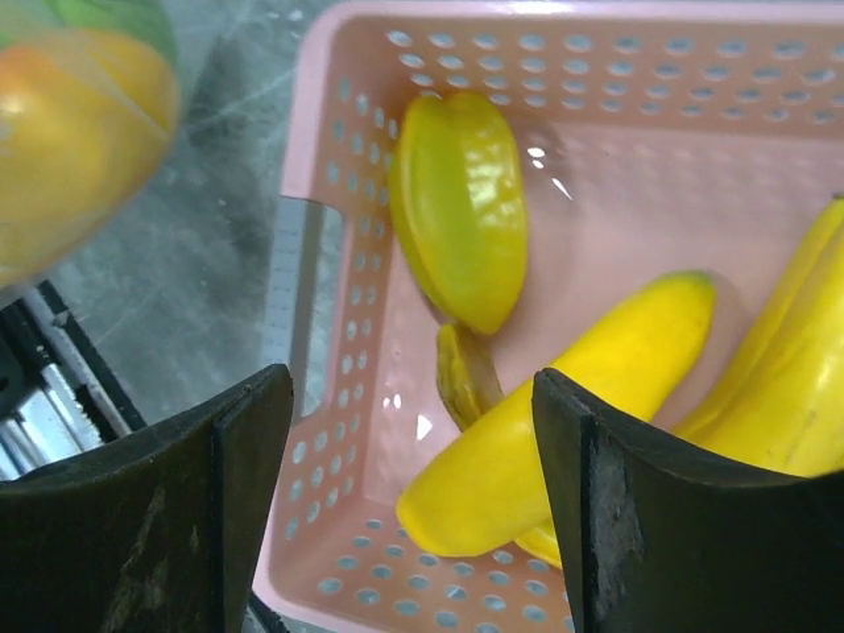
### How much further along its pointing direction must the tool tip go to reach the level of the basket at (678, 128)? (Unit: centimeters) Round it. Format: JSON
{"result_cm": 11}

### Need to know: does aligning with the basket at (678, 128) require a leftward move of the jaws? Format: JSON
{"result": false}

